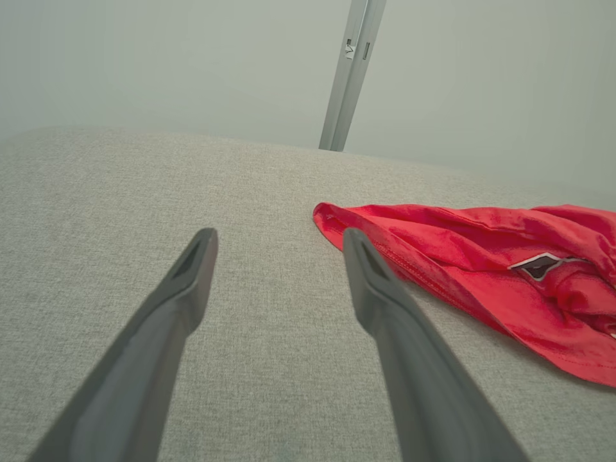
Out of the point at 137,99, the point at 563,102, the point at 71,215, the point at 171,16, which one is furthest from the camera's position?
the point at 563,102

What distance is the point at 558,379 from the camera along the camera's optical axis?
0.234 metres

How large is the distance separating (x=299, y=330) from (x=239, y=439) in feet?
0.242

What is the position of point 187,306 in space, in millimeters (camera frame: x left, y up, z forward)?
(31, -19, 78)

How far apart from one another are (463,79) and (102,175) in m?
0.807

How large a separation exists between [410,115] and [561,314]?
64.9 cm

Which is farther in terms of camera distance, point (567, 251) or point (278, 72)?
point (278, 72)

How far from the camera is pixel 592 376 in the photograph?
0.764 ft

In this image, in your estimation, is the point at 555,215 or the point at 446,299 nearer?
the point at 446,299

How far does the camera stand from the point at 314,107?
75.4 centimetres

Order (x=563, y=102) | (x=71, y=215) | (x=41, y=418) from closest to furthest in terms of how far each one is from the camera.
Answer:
1. (x=41, y=418)
2. (x=71, y=215)
3. (x=563, y=102)

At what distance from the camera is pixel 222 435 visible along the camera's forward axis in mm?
162

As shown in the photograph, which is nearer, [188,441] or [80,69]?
[188,441]

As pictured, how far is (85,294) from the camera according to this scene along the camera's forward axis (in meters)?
0.195

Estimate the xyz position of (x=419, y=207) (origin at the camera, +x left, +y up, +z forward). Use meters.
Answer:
(-0.102, 0.022, 0.302)

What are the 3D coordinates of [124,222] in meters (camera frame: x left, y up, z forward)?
(0.158, 0.007, 0.253)

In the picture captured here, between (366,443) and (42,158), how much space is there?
1.336 ft

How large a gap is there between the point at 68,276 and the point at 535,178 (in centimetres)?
114.2

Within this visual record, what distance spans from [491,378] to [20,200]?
15.79 inches

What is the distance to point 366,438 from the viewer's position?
0.179 metres

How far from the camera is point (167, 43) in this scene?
62.3cm

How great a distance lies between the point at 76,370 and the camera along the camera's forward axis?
162mm

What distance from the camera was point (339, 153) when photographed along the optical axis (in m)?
0.492
